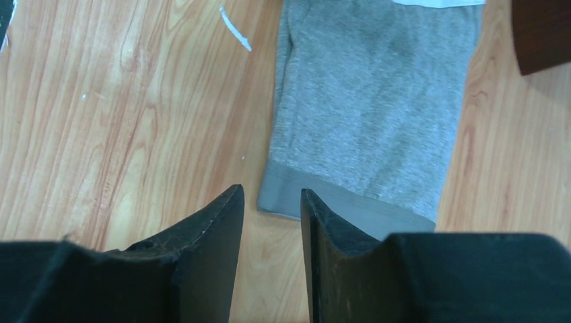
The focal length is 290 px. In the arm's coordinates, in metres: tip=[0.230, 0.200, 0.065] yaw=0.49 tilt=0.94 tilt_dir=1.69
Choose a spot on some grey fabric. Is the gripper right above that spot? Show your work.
Grey fabric: pixel (372, 62)
Spot straight below the gripper: (239, 185)
Offset right in the image ~ 0.105 m
Offset up in the image ~ 0.093 m
Image right, in the arm's axes = (cos(yaw), sin(yaw)) = (cos(0.49), sin(0.49)) = (0.882, 0.471)
Image up, in the arm's axes = (-sin(yaw), cos(yaw)) = (-0.471, 0.882)
Move = offset right * image right + offset up * image up = 0.105 * (0.882, 0.471) + 0.093 * (-0.471, 0.882) = (0.049, 0.131) m
Target = tip + move = (0.230, 0.200) + (0.049, 0.131) = (0.279, 0.331) m
Distance to move = sqrt(0.049**2 + 0.131**2) = 0.140 m
Lined up (within 0.02 m)? 0.140 >= 0.02, so no
